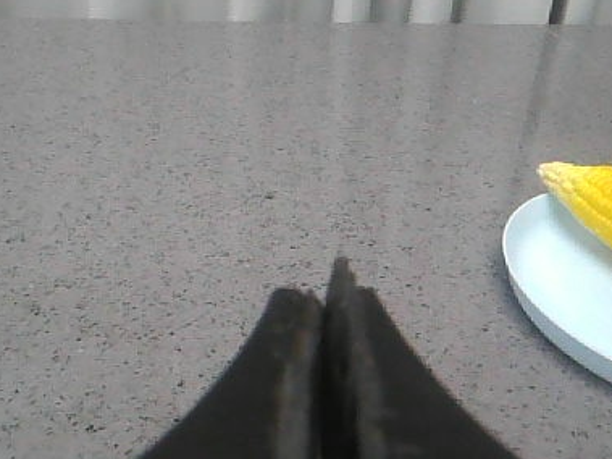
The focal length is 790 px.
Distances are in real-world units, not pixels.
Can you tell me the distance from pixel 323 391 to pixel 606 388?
285mm

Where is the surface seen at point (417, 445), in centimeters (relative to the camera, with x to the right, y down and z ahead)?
(1.1, 2.0, 7.8)

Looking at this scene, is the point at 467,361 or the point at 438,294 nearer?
the point at 467,361

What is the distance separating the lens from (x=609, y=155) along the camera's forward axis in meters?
0.559

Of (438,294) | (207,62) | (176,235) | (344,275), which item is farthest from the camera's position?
(207,62)

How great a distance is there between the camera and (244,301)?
0.394 m

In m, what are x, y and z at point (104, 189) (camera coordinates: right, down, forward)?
(-0.121, -0.024, 0.477)

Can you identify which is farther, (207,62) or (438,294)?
(207,62)

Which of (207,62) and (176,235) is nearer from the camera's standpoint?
(176,235)

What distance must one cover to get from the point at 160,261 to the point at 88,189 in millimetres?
88

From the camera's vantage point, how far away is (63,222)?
44.4 centimetres

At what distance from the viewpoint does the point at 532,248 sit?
0.437 m

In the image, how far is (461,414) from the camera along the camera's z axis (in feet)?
0.279

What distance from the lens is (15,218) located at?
1.458 feet

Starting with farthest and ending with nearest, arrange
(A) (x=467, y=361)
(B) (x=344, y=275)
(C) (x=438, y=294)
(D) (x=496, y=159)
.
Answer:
(D) (x=496, y=159) → (C) (x=438, y=294) → (A) (x=467, y=361) → (B) (x=344, y=275)

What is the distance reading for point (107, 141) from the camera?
0.530 meters

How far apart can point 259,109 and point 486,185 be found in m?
0.184

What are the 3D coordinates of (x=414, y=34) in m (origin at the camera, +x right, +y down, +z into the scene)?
(0.107, -0.192, 0.768)

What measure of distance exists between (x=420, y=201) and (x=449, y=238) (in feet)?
0.138

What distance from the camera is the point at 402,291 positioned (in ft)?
1.341

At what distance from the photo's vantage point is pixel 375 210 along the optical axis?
18.68 inches

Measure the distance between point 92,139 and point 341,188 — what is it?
0.563 ft

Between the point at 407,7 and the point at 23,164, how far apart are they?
0.472 meters
